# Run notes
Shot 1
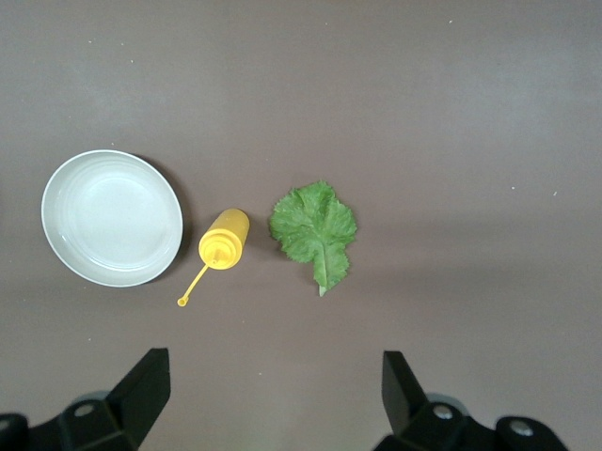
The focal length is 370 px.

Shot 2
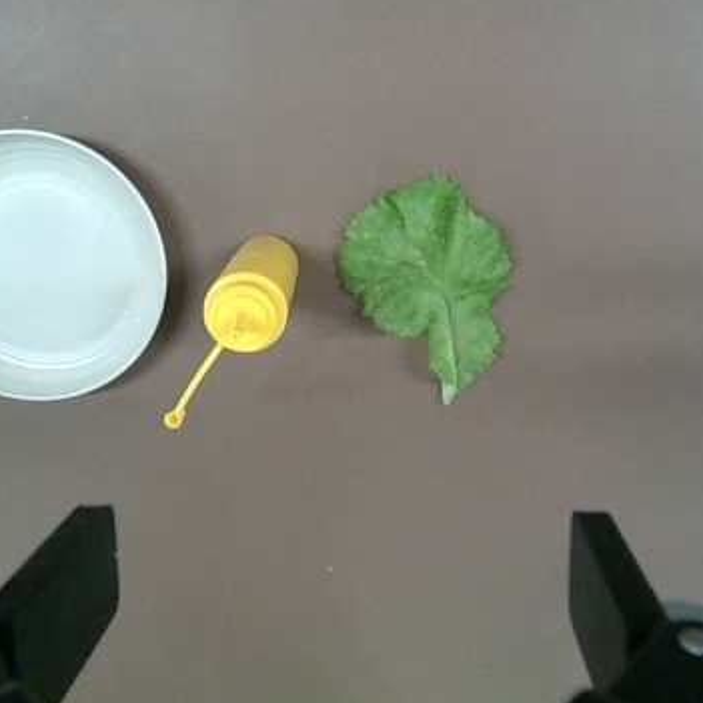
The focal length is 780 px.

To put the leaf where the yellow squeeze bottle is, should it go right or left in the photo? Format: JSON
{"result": "left"}
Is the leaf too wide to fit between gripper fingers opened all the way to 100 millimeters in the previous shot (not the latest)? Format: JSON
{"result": true}
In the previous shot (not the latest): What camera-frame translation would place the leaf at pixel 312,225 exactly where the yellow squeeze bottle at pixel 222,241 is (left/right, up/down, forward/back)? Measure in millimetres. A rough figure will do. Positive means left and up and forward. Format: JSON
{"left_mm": 101, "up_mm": -18, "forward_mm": -115}
